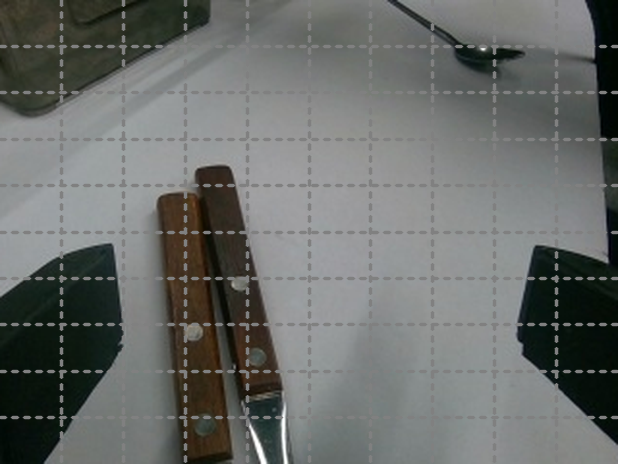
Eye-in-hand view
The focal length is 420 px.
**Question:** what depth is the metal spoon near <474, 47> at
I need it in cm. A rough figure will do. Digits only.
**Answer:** 31

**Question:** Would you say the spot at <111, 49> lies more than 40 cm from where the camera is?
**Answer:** No.

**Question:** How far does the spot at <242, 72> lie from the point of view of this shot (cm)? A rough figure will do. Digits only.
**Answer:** 25

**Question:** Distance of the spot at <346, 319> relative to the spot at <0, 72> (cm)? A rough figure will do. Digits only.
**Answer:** 18

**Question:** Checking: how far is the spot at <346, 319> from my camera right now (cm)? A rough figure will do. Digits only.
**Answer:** 15

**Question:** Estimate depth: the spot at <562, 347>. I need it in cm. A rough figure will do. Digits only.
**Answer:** 8

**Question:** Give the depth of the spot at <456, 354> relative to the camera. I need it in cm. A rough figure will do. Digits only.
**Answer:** 15

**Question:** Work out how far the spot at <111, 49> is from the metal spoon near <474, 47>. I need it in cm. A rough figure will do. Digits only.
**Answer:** 25

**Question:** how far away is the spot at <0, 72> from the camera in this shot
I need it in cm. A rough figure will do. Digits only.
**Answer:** 17

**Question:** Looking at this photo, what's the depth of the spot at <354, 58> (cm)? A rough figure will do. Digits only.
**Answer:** 28

